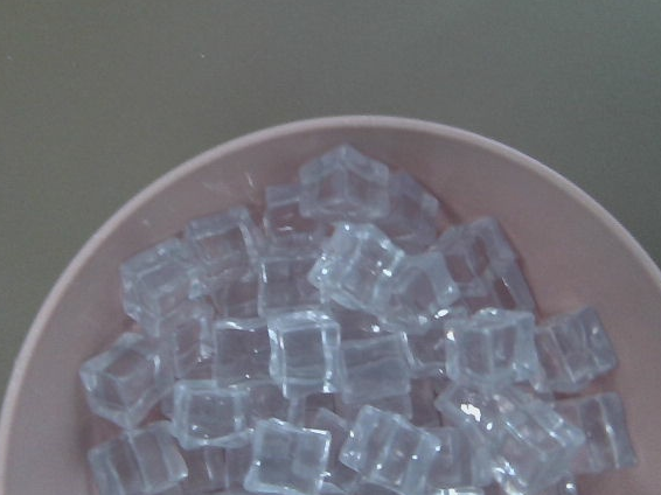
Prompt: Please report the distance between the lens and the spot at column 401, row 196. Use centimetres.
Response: 18.7

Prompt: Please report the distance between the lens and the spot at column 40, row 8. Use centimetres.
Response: 27.6

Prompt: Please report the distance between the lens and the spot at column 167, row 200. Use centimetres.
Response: 16.5

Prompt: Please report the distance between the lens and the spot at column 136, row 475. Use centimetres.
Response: 18.0

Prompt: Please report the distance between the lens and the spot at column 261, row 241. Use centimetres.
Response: 19.1

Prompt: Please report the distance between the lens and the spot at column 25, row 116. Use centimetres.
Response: 26.6

